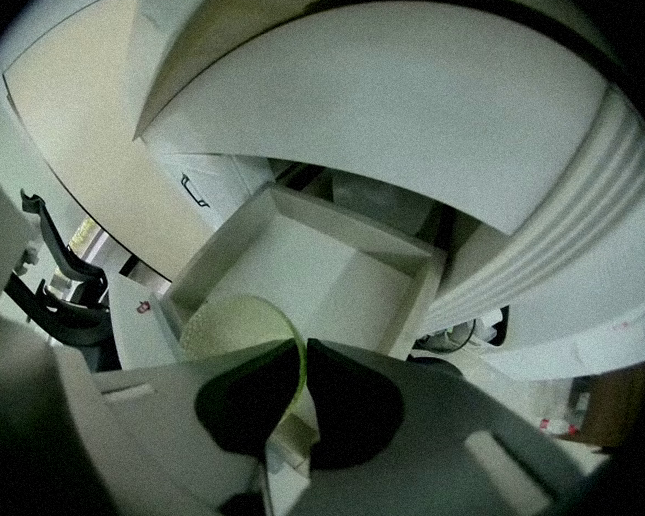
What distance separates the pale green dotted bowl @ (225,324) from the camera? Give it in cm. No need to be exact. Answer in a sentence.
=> The estimated depth of the pale green dotted bowl @ (225,324) from the camera is 12 cm.
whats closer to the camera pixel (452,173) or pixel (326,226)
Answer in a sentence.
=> Of pixel (452,173) and pixel (326,226), the camera is closer to pixel (452,173).
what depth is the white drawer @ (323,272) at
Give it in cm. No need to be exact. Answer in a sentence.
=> Measured from the camera, the white drawer @ (323,272) is 21 cm away.
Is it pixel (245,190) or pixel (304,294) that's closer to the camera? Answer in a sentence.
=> Comparing how far pixel (245,190) and pixel (304,294) are from the camera, the nearer is pixel (304,294).
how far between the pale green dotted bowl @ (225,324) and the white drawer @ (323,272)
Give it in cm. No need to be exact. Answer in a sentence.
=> Going straight from the pale green dotted bowl @ (225,324) to the white drawer @ (323,272) covers 13 cm.
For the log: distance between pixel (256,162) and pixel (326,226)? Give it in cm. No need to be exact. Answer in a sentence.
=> Pixel (256,162) and pixel (326,226) are 14 cm apart.
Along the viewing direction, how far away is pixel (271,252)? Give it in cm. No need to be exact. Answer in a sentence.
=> Pixel (271,252) sits 23 cm from the camera.
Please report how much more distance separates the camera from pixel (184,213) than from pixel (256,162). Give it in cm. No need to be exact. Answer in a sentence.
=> Relative to the camera, pixel (184,213) is deeper than pixel (256,162) by 55 cm.
